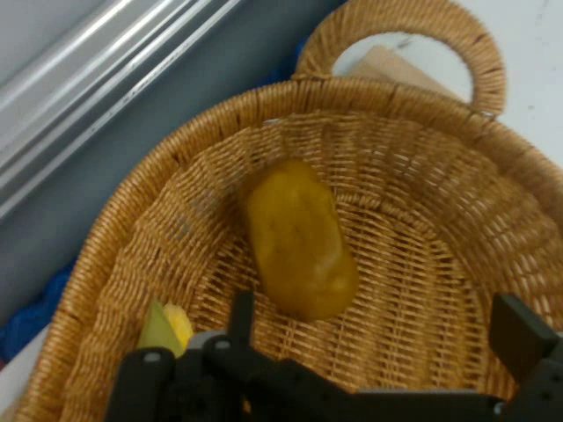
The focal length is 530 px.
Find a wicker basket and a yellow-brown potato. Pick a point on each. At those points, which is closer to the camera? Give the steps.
Wicker basket: pixel (450, 202), depth ≈ 30.0 cm
Yellow-brown potato: pixel (305, 264), depth ≈ 26.6 cm
Depths: 26.6 < 30.0
Answer: yellow-brown potato
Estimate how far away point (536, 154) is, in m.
0.262
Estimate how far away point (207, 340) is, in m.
0.130
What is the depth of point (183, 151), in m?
0.270
